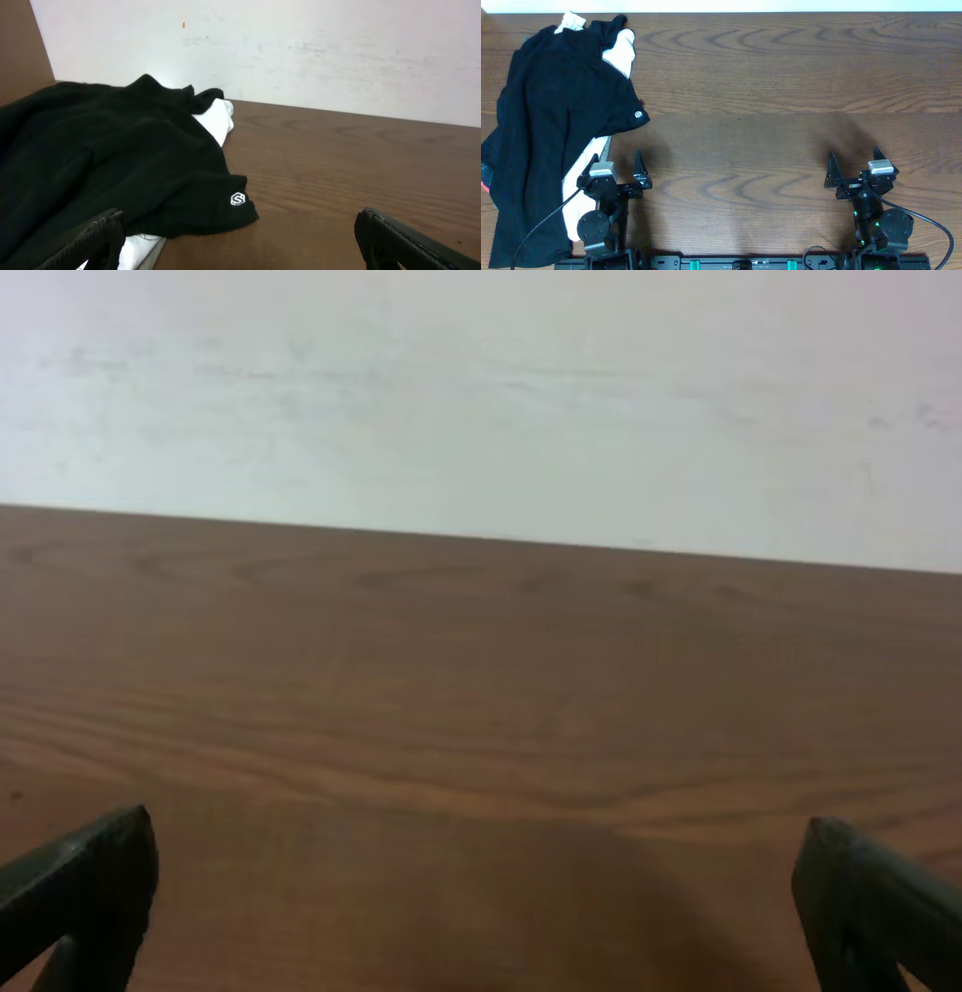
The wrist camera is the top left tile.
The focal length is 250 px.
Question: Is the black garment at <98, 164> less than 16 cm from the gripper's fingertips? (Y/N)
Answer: N

